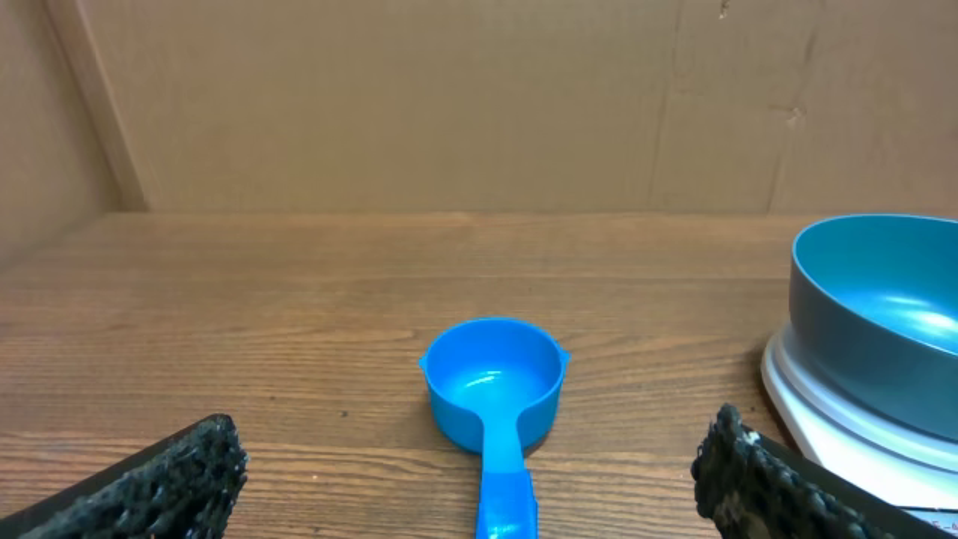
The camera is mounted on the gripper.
Relative to the blue scoop near (494, 361), is the scale near (886, 457) on the left or the right in the image?
=> Right
Is advancing the gripper 200 mm too little to take its fingertips up to the scale near (886, 457)?
=> No
Would the fingertips move past the blue scoop near (494, 361) with the gripper advancing 100 mm?
=> No
Considering only down and up in the image, which one brings the gripper closer to the scale near (886, 457)?
=> Down
With the scale near (886, 457) as the reference, is the blue scoop near (494, 361) down or up on screen?
=> Up
